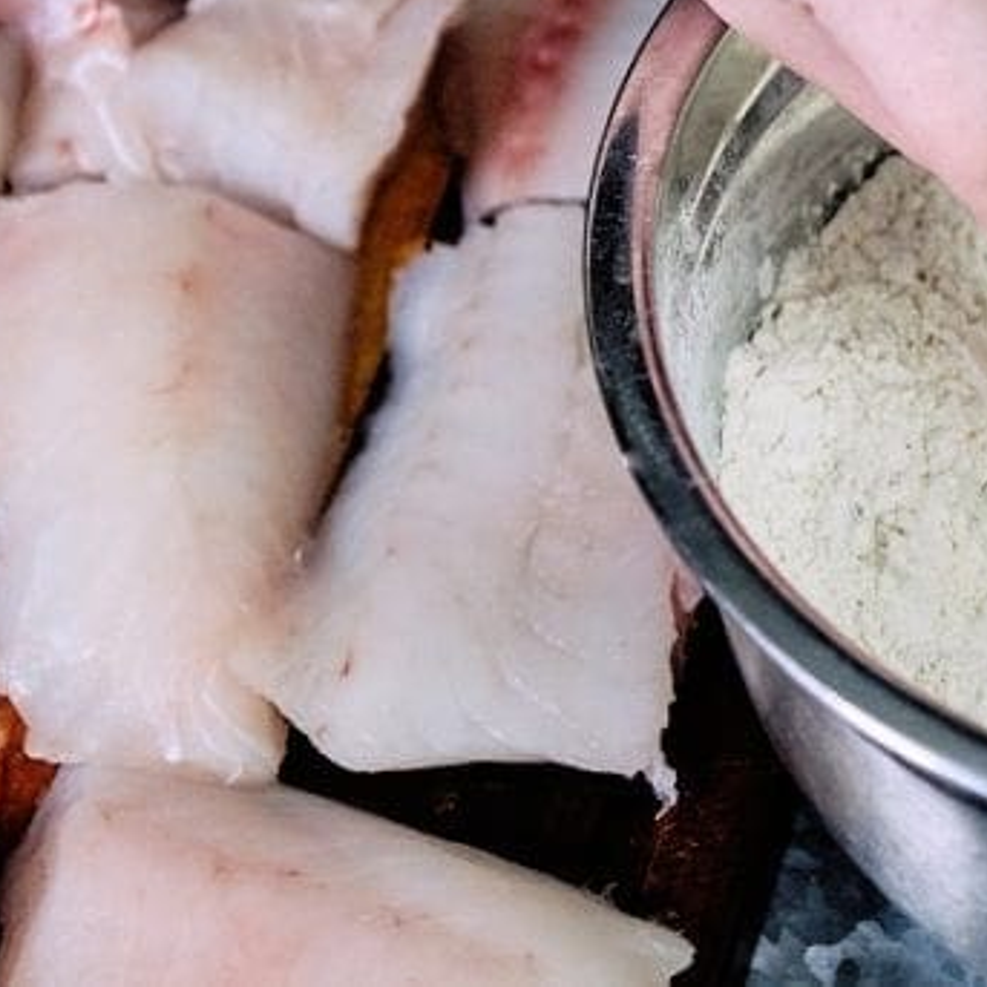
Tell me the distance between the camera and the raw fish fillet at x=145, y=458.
Approximately 24.5 in.
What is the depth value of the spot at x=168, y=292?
Approximately 25.2 in.
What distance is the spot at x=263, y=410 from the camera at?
Approximately 24.9 in.
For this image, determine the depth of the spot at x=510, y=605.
Approximately 23.6 in.
